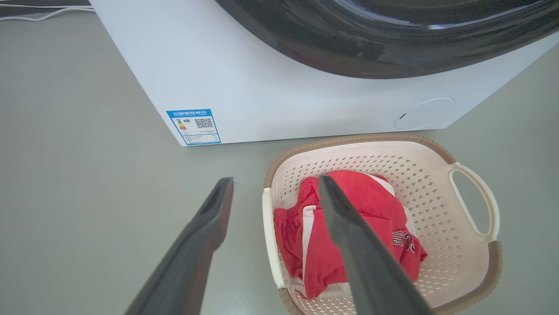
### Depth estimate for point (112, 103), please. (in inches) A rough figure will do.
19

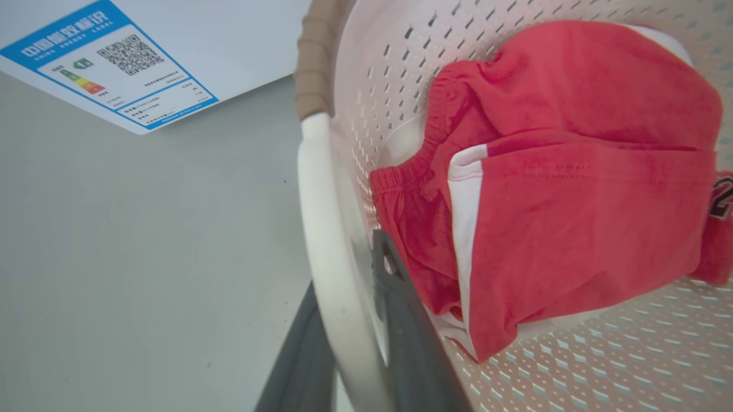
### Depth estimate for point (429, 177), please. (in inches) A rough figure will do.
7

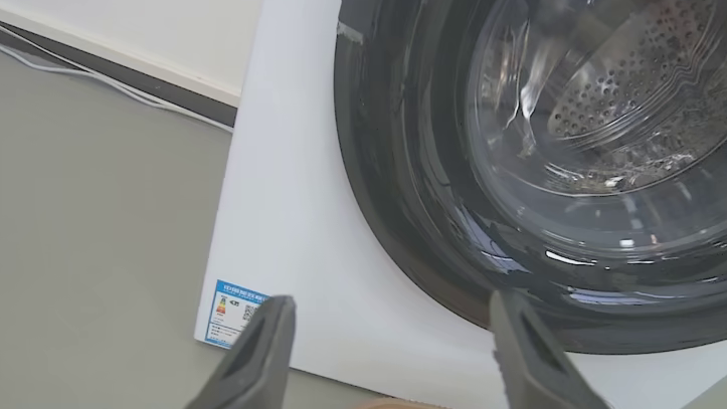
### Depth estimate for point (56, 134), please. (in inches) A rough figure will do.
32

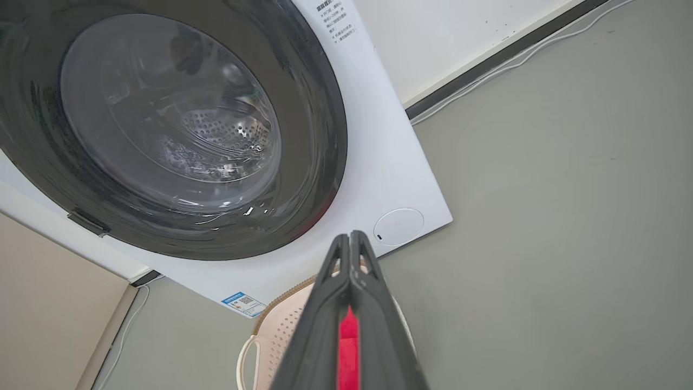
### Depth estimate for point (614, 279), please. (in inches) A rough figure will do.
14

